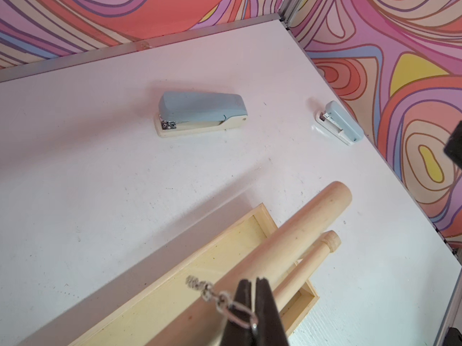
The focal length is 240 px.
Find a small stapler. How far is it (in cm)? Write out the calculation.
Location: (191, 111)
Endpoints: (156, 115), (243, 104)
Size in pixels = √((243 - 156)² + (115 - 104)²) = 88 px
Physical size ≈ 14.0 cm
Distance = focal length · physical size / size in pixels = 240 · 14.0 / 88 = 38.2 cm
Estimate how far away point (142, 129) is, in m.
0.37
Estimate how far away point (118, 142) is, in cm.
35.2
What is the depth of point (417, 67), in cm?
50.8
